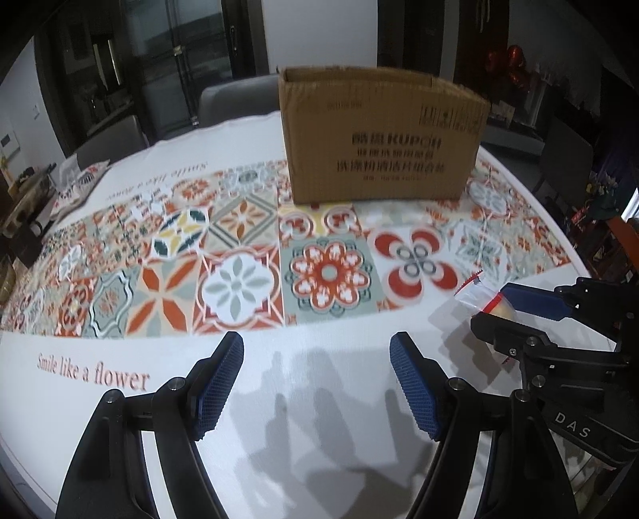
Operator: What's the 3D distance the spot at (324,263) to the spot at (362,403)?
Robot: The direct distance between the spot at (324,263) and the spot at (362,403) works out to 5.3 inches.
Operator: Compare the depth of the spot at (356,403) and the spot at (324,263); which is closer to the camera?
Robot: In the depth comparison of the spot at (356,403) and the spot at (324,263), the closer one is the spot at (356,403).
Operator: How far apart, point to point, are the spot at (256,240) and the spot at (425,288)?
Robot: The distance of the spot at (256,240) from the spot at (425,288) is about 7.2 inches.
